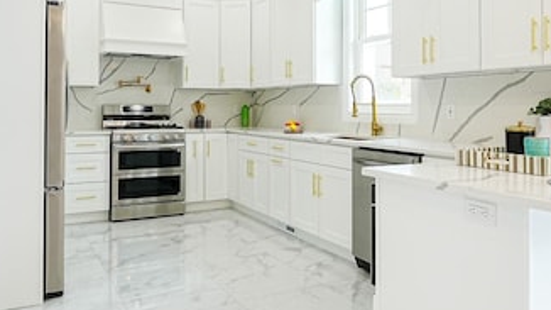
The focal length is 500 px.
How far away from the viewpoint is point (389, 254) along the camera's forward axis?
1991mm

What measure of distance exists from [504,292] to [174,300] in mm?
2025

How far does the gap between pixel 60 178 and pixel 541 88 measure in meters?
2.94

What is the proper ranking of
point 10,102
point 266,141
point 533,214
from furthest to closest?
point 266,141 > point 10,102 > point 533,214

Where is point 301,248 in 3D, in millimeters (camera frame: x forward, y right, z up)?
(4173, 210, -737)

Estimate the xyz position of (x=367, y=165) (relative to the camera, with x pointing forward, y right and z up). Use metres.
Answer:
(3.40, 0.62, -0.06)

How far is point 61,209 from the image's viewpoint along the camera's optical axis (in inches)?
122

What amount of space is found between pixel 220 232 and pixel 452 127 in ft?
7.34

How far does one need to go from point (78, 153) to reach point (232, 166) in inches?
62.0

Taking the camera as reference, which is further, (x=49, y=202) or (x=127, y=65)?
(x=127, y=65)

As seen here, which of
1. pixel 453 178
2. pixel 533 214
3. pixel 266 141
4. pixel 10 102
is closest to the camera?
pixel 533 214

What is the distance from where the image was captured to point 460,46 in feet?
9.93

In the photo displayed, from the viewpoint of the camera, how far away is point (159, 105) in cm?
568

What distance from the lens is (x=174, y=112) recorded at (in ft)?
19.0

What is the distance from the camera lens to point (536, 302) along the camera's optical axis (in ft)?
5.00

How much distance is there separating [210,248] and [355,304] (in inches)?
58.8

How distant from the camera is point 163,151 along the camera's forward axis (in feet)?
16.8

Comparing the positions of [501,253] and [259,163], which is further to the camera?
[259,163]

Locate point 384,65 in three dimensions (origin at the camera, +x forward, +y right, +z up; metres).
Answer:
(4.22, 0.93, 0.77)

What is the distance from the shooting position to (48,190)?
307cm

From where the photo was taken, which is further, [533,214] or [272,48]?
[272,48]

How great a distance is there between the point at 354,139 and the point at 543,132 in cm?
148

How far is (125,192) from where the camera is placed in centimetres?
499
